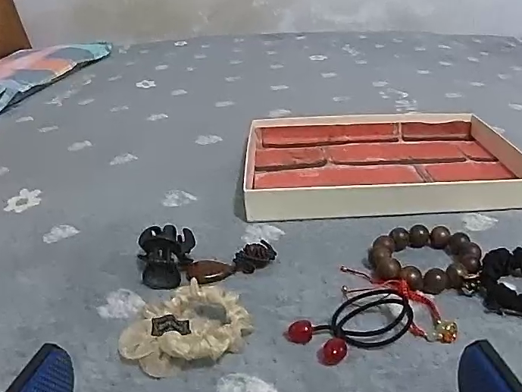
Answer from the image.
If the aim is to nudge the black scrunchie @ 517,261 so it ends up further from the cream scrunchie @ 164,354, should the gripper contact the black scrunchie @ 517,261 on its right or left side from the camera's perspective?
left
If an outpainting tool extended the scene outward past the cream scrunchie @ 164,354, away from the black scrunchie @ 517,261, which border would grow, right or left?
left
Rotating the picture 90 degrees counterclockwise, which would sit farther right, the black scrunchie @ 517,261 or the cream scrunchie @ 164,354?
the cream scrunchie
